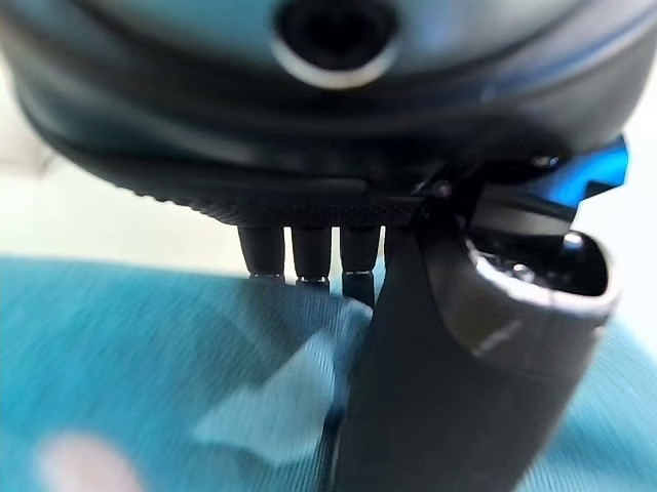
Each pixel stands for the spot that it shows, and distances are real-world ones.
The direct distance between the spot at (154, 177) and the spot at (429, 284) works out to 68 mm.
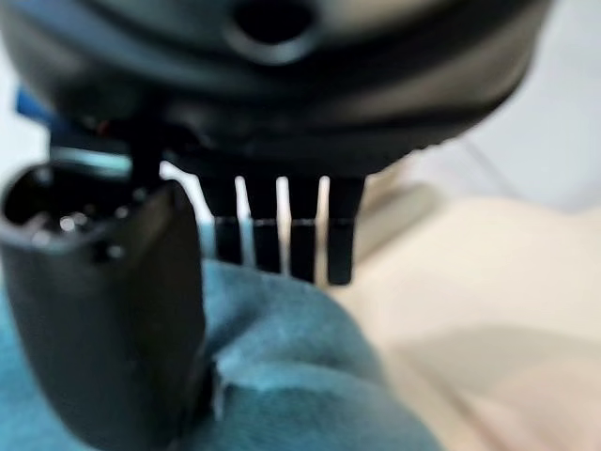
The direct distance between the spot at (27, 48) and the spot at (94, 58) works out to 14 mm.
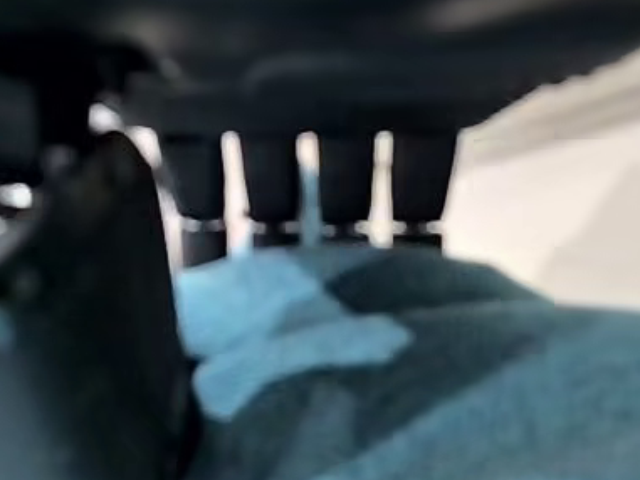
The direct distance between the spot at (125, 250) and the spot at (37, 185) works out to 13 mm.
